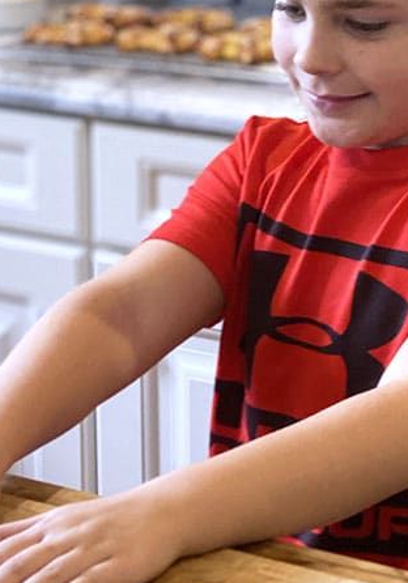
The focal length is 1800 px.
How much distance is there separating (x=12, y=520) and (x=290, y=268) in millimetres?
335

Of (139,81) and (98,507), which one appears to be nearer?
(98,507)

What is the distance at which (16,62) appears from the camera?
7.58 feet

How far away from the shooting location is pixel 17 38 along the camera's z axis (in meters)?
2.47

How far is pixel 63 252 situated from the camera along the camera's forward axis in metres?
2.26

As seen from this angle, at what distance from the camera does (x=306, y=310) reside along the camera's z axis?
1.25m

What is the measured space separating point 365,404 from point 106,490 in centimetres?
26

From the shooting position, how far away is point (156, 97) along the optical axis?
213cm

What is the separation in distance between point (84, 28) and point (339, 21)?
4.18 feet

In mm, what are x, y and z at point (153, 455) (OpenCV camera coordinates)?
(-36, 118, 1311)

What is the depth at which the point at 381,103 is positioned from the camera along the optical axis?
1149 millimetres

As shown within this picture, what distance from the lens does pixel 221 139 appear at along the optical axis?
210 centimetres

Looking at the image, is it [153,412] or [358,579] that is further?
[153,412]

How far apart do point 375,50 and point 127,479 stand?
34 centimetres

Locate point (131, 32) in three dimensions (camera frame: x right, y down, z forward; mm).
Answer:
(-94, -337, 2329)

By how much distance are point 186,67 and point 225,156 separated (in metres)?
0.91

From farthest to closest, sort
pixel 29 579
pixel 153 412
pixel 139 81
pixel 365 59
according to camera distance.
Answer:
pixel 139 81, pixel 153 412, pixel 365 59, pixel 29 579

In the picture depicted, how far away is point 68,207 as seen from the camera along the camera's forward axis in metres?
2.24

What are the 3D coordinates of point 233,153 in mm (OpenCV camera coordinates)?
(22, -101, 1320)

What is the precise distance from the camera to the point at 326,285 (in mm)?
1244

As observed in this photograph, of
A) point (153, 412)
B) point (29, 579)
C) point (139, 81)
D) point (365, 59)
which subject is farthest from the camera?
point (139, 81)

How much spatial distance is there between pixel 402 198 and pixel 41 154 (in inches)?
42.5
